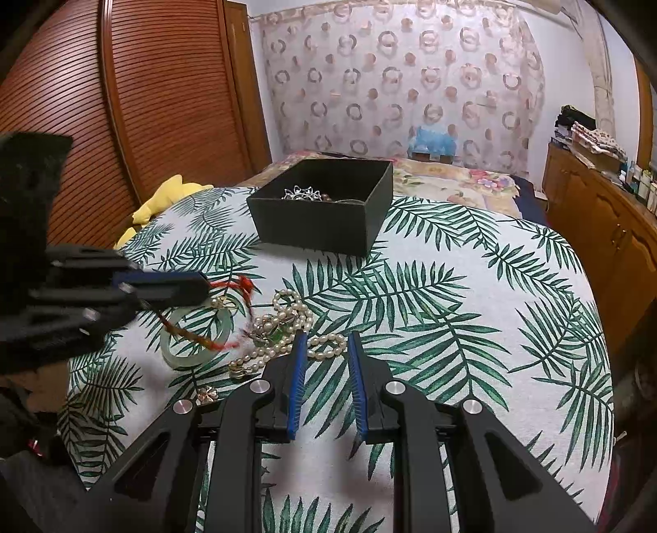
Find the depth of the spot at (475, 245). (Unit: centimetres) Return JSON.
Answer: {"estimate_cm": 23.2}
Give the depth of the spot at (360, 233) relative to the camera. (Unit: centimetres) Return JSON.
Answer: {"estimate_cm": 22.1}
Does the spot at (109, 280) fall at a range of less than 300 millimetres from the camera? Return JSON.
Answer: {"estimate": true}
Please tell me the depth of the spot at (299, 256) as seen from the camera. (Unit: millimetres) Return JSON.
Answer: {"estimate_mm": 255}
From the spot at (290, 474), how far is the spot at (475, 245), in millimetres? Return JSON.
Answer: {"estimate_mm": 259}
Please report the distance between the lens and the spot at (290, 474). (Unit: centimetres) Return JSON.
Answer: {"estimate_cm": 11.0}
